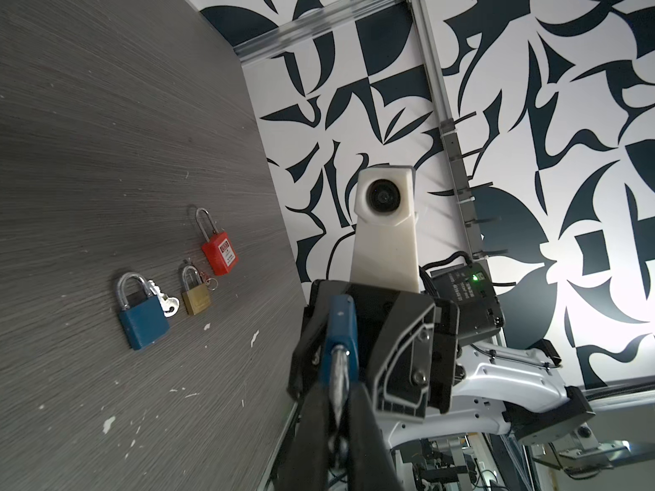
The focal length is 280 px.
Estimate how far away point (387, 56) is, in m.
0.699
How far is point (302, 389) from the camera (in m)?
0.124
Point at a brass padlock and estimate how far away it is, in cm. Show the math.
Location: (195, 294)
Endpoints: (186, 265), (201, 311)
Span in pixels = sqrt((201 - 186)**2 + (311 - 265)**2) = 48 px
Real span ~ 5.5 cm
Distance from the camera = focal length * real span / span in pixels = 280 * 5.5 / 48 = 32.1 cm
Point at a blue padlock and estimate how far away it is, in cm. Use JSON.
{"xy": [144, 322], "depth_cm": 25.4}
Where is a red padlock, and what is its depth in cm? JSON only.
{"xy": [220, 252], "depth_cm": 38.1}
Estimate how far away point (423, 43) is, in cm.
66.5
